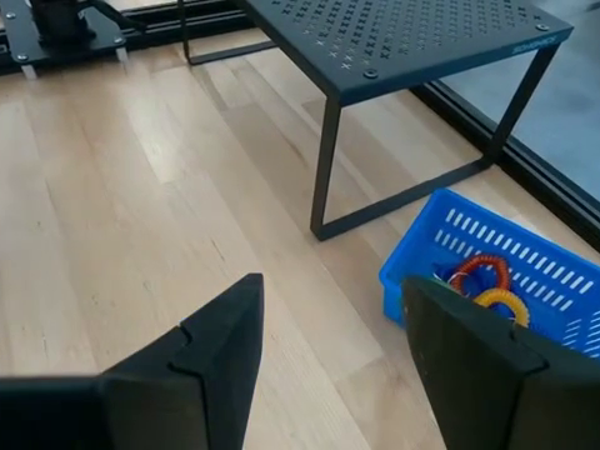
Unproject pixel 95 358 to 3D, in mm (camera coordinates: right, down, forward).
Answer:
(-144, 94, 285)

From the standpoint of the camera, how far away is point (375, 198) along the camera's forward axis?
40.2cm

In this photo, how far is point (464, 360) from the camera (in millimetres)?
75

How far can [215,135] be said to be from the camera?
0.440 metres

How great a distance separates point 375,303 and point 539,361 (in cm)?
27.0

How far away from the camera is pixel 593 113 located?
2.015 m

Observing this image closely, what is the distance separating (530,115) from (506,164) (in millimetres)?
1838

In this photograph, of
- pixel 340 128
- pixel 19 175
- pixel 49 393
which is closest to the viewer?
pixel 49 393

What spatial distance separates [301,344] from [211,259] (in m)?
0.104

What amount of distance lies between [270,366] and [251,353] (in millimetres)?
217

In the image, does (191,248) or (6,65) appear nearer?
(191,248)

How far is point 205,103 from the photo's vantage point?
47.4cm

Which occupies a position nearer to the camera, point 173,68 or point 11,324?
point 11,324

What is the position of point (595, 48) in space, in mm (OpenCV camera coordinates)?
(1799, -1075, 2446)

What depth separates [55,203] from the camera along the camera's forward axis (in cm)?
36.7

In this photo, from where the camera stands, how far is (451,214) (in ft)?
1.116

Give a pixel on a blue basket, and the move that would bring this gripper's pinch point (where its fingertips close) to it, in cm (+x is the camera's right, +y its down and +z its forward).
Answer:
[519,281], offset (17.2, 2.9, 22.7)

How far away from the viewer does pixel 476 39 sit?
11.76 inches
